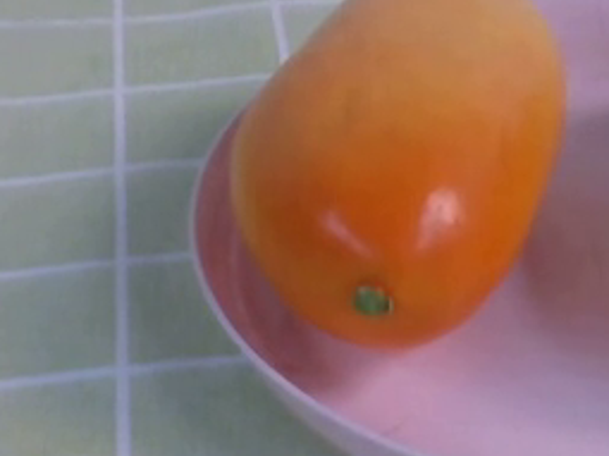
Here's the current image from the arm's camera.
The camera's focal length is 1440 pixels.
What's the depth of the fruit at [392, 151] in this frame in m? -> 0.286 metres
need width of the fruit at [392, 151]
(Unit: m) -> 0.085 metres
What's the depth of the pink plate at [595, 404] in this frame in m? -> 0.302 metres
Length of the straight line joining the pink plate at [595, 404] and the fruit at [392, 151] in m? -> 0.069 metres
